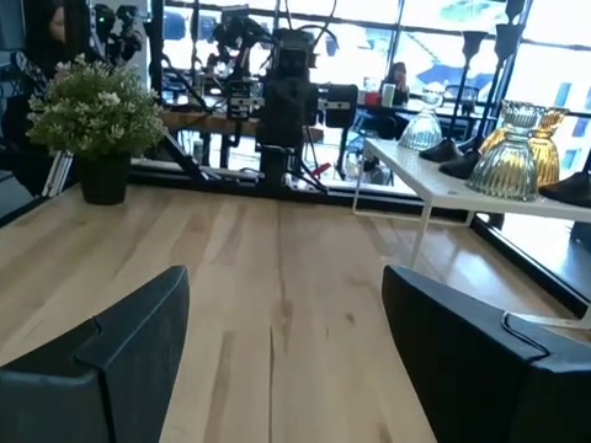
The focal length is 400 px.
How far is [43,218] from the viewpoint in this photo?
0.542 metres

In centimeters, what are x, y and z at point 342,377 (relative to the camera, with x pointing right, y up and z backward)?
(3.9, -13.1, -34.2)

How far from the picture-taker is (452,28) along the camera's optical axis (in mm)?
3662

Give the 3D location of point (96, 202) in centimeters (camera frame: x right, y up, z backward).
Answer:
(-32.1, 3.1, -61.8)

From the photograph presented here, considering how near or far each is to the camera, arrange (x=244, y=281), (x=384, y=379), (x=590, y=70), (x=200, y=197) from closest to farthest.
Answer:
(x=384, y=379)
(x=244, y=281)
(x=200, y=197)
(x=590, y=70)

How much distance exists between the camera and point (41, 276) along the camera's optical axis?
408 mm

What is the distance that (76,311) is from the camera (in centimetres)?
36.4

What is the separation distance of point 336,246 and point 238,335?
258 mm

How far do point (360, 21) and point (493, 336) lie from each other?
3999 millimetres

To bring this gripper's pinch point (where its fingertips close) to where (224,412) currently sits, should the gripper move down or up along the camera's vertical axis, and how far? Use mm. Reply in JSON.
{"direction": "down", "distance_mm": 121}

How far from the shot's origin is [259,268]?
0.499m

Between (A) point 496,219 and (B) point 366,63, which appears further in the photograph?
(B) point 366,63

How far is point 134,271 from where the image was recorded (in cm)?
44.9

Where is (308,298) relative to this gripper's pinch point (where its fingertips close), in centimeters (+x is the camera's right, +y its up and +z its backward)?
(1.3, -6.7, -34.1)

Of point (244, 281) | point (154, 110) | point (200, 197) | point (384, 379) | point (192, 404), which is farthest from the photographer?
point (200, 197)

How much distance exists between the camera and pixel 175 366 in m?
0.090

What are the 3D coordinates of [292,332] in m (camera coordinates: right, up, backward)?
(-0.004, -0.107, -0.389)

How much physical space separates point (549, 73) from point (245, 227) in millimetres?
4541

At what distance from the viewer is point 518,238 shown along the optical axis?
67.5 cm

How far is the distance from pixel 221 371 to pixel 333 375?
0.094m

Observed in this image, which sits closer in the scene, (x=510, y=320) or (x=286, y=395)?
(x=510, y=320)

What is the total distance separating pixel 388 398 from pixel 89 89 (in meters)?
0.525

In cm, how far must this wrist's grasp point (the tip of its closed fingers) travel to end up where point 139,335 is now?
5.0

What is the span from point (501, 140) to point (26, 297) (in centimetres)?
51.7

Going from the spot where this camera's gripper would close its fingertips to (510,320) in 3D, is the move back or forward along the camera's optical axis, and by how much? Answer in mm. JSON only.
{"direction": "back", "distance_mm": 32}

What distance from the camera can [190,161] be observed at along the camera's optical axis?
2.389 feet

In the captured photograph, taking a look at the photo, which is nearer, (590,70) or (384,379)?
(384,379)
